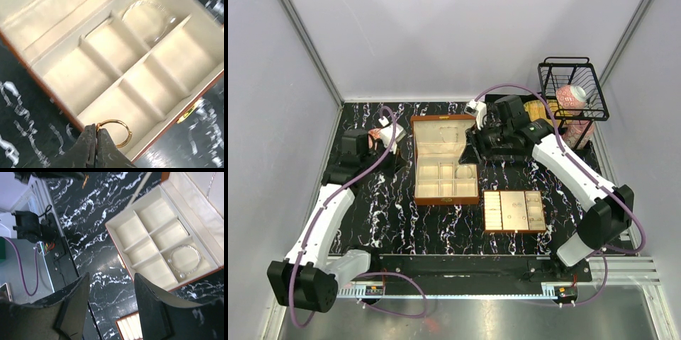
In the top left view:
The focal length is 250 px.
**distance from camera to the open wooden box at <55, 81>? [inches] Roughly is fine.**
14 inches

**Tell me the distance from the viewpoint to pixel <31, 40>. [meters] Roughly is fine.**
0.30 meters

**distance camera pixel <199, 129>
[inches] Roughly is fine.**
15 inches

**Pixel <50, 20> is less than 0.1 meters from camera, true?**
No

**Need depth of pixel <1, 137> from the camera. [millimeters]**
335 millimeters

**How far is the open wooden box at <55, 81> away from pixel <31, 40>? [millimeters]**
75 millimeters

